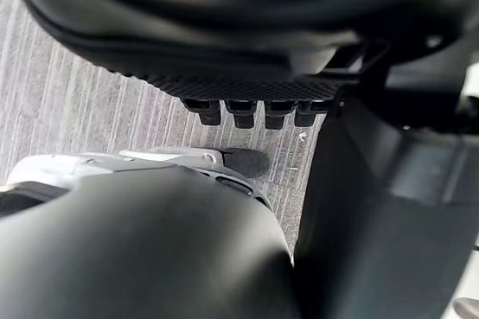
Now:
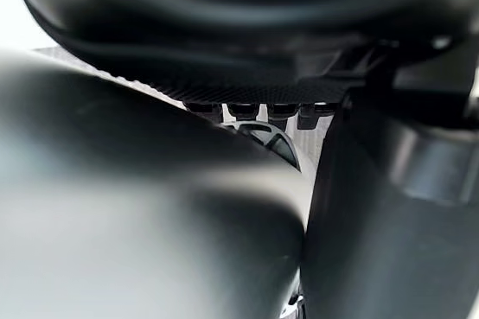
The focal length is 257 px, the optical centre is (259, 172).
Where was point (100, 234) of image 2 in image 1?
out of view
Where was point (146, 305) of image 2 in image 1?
out of view
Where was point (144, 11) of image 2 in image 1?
on the gripper
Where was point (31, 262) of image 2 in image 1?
out of view
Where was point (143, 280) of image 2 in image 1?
out of view
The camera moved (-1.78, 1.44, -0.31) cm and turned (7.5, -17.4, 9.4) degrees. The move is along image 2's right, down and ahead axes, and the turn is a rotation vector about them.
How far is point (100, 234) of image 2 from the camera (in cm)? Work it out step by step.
Match in image 1: out of view, so can't triangulate
Depth by eye ≈ 4.8 cm
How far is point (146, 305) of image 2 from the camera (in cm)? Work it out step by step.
Match in image 1: out of view, so can't triangulate
Depth by eye ≈ 5.1 cm
